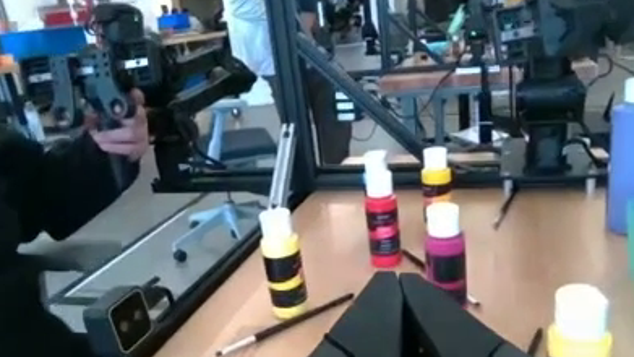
In this image, the pink bottle at (446, 244) sits on the gripper's right.
Looking down the gripper's axis, the fingertips are behind the pink bottle at (446, 244) by 294 millimeters.
